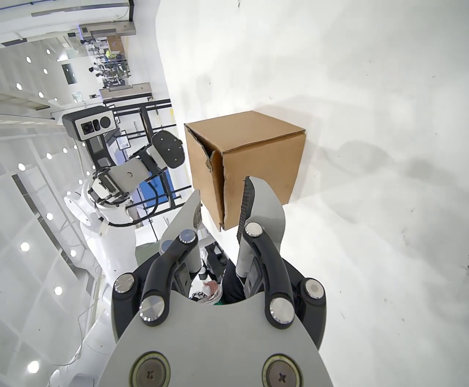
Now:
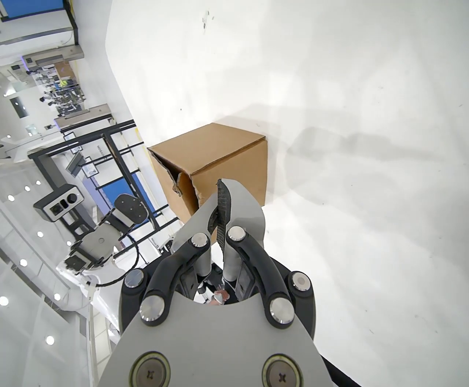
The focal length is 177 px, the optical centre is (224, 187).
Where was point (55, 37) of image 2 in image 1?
[112, 10]
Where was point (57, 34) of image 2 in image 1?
[114, 8]
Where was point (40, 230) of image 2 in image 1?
[69, 190]
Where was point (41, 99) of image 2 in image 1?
[90, 69]
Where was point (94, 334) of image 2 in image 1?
[99, 293]
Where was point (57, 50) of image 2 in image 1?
[112, 24]
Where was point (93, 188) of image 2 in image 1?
[123, 160]
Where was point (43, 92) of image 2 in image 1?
[93, 62]
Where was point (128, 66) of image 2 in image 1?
[173, 40]
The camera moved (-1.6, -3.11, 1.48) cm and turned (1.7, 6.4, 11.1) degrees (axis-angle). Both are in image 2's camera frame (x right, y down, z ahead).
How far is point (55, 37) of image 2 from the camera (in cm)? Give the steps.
Match in image 1: (112, 10)
Lens distortion: too large to triangulate
Depth ≈ 279.7 cm
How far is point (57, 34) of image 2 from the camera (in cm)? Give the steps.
Match in image 1: (114, 8)
Lens distortion: too large to triangulate
Depth ≈ 277.2 cm
